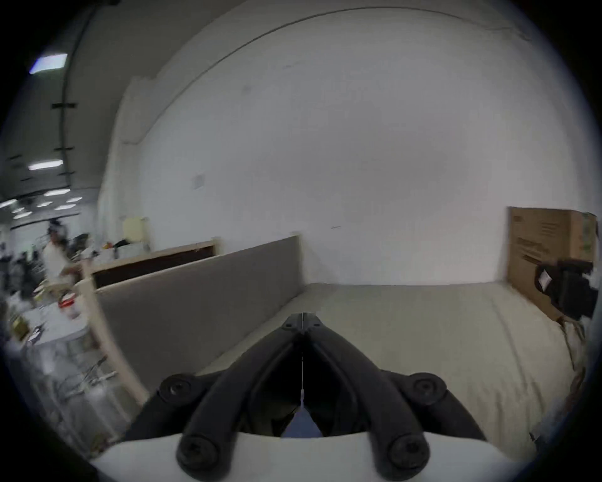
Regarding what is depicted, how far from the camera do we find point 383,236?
102.7 centimetres

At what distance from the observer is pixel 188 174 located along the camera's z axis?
1690mm

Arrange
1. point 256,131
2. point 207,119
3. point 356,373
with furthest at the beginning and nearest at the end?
point 207,119 > point 256,131 > point 356,373

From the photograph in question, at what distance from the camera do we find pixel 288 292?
0.999 metres

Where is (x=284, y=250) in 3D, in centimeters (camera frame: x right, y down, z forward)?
(-9.5, 4.7, 101.3)

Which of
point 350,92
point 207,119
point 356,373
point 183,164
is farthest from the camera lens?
point 183,164

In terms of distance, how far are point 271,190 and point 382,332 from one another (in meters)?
1.155

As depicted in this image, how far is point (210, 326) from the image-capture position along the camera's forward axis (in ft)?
1.690

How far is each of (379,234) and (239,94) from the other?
5.796 feet

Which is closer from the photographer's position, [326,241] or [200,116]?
[326,241]

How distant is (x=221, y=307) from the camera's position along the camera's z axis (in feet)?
1.865

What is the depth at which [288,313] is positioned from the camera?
0.870 m

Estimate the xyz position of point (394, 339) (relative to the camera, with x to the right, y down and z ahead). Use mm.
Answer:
(350, 364, 544)

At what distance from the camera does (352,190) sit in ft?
3.484

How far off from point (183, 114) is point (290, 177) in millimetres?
2014

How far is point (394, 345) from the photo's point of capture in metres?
0.511

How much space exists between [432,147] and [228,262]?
1269 millimetres

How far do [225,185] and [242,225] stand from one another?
16.19 inches

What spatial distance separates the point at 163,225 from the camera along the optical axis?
6.883 feet

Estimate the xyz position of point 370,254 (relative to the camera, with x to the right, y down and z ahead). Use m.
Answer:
(0.440, 0.082, 1.079)

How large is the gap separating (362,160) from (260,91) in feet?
3.667

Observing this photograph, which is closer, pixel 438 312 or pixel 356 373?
pixel 356 373

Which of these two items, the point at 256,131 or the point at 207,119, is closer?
the point at 256,131
